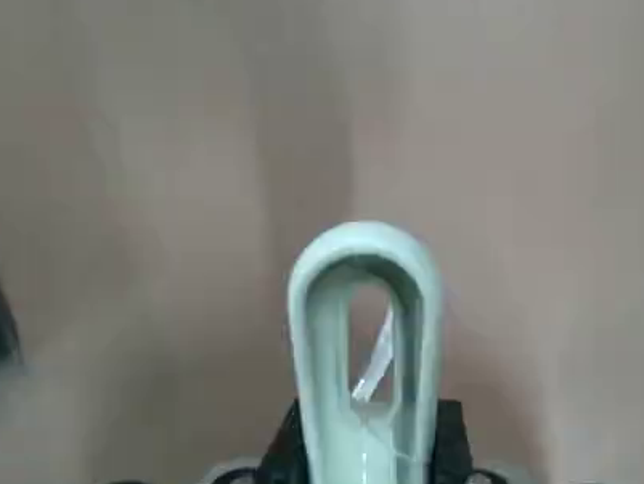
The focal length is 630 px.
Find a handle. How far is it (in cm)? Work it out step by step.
Position in the image: (368, 455)
Edges: (302, 414), (434, 414)
Apparent size = 434 - 302 = 132 px
Real size ≈ 2.8 cm
Depth = focal length · real size / apparent size = 630 · 2.8 / 132 = 13.4 cm
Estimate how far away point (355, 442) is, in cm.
13.8
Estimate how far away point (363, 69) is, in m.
0.275
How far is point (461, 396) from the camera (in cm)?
30.3
